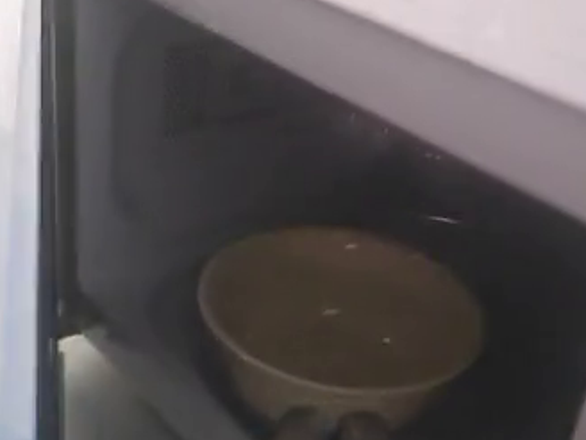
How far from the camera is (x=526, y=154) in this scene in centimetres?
21.1

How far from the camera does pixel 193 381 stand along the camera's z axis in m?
0.40

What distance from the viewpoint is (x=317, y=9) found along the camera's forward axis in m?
0.26

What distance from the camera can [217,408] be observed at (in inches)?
15.28

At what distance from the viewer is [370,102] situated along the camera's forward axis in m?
0.25

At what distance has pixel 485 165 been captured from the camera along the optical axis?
0.725ft

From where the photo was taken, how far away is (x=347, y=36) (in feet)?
0.83
